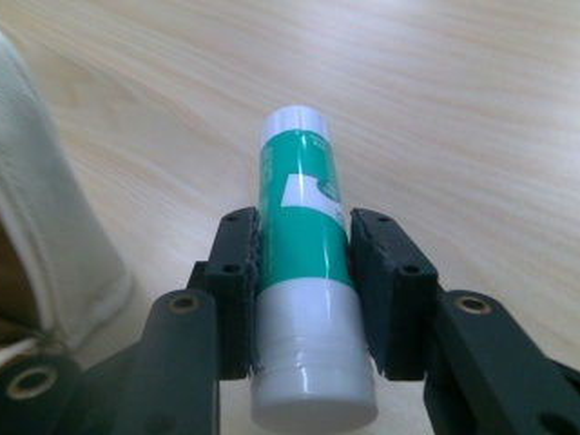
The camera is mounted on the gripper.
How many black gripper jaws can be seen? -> There are two black gripper jaws.
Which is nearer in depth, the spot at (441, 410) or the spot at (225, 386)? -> spot at (441, 410)
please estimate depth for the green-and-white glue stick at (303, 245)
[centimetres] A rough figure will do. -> 9
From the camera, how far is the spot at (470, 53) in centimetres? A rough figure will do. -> 23
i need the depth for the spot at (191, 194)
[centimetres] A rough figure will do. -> 18
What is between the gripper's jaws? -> a green-and-white glue stick
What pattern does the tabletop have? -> a light wood grain
